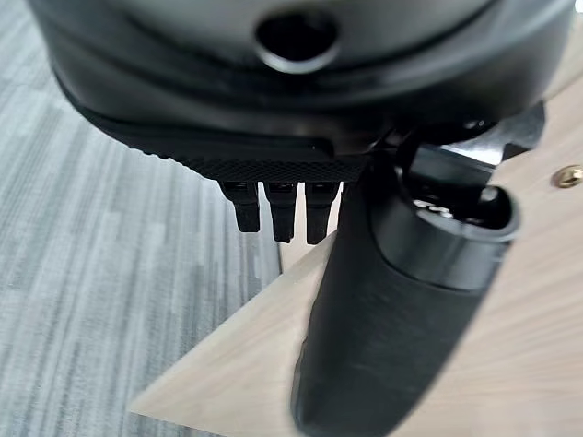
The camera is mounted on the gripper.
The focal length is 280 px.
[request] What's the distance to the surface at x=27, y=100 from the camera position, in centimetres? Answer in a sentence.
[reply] The range from the camera to the surface at x=27, y=100 is 75.7 centimetres.
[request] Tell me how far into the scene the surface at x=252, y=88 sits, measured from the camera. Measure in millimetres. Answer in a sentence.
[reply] The depth of the surface at x=252, y=88 is 52 millimetres.
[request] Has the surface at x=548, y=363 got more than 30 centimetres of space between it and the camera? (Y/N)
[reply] N
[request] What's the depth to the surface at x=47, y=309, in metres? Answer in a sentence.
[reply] The surface at x=47, y=309 lies at roughly 0.532 metres from the camera.
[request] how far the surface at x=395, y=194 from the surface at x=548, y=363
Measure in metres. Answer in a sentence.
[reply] A straight line from the surface at x=395, y=194 to the surface at x=548, y=363 would be 0.158 metres long.
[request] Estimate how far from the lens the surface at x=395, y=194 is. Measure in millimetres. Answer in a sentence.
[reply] From the lens, the surface at x=395, y=194 is about 57 millimetres away.
